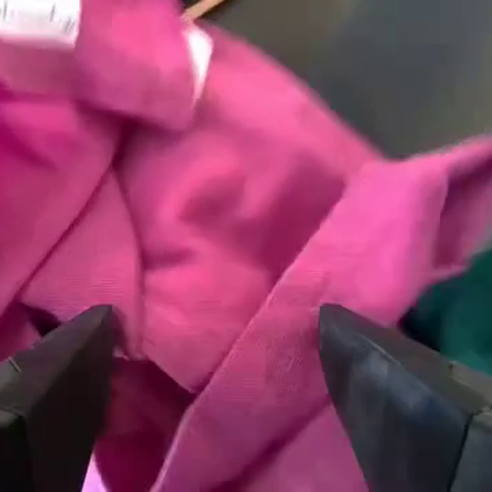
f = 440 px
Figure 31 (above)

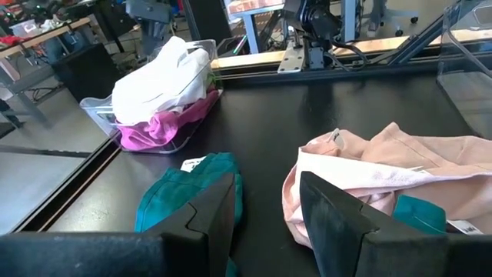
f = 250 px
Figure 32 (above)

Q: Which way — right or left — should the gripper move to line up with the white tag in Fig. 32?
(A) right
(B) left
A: A
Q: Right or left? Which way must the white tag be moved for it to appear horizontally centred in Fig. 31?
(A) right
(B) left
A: A
